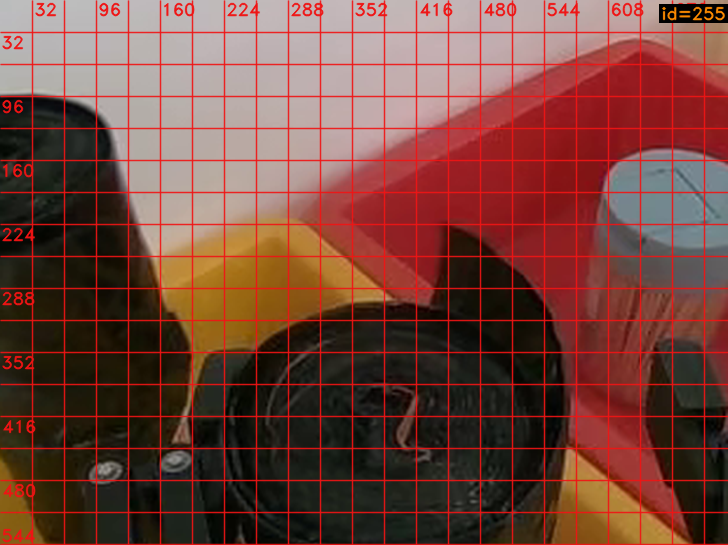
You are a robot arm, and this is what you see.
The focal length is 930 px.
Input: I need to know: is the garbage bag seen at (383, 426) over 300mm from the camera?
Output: No
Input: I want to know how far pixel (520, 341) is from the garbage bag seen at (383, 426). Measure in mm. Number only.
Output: 26
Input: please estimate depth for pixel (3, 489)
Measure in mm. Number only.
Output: 277
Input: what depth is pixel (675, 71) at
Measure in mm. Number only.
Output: 378
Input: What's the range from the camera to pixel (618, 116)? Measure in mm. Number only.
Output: 399
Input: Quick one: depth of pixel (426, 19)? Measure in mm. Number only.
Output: 318
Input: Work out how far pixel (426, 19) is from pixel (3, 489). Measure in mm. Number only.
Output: 201
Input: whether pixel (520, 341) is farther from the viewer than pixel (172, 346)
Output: No
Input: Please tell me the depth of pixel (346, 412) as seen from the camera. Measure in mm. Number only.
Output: 145
